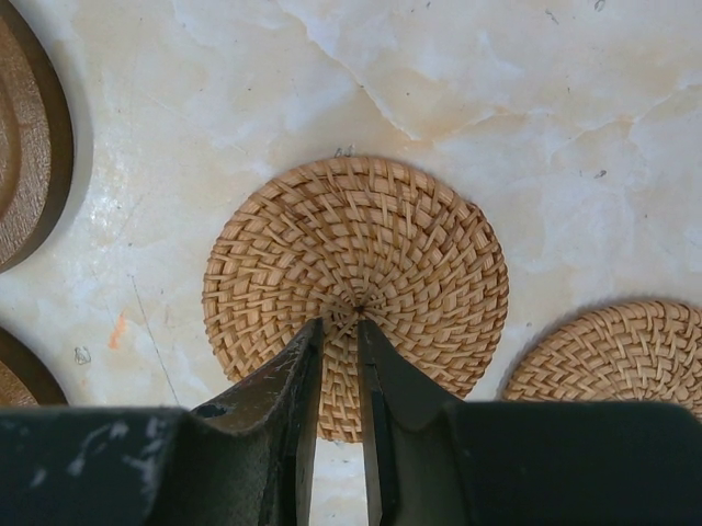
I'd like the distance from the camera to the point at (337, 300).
Around 5.8 inches.
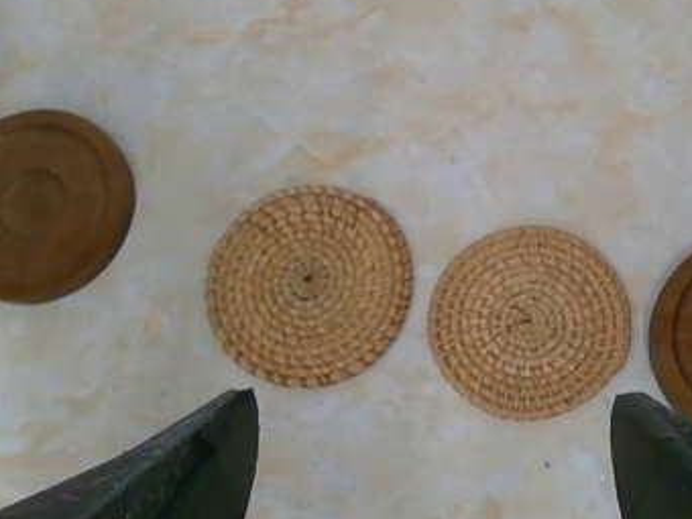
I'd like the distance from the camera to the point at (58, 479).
Around 16.3 inches.
